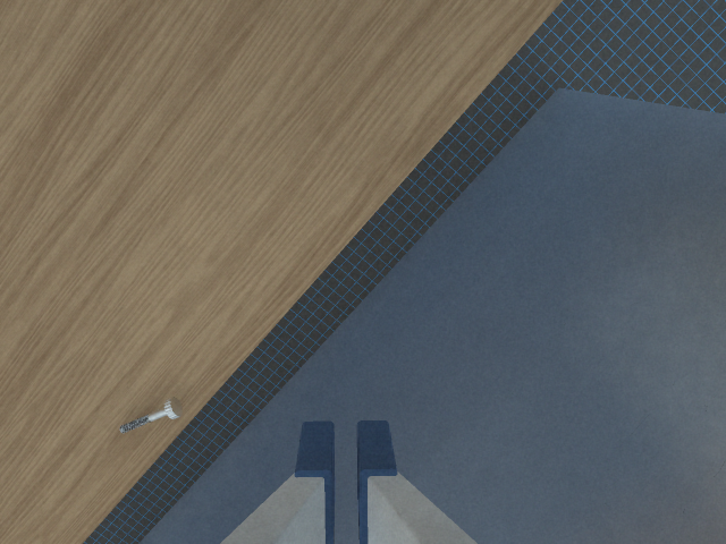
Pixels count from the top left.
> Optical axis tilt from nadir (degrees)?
18°.
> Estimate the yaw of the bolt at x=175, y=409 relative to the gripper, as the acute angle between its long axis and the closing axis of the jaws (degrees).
25°.
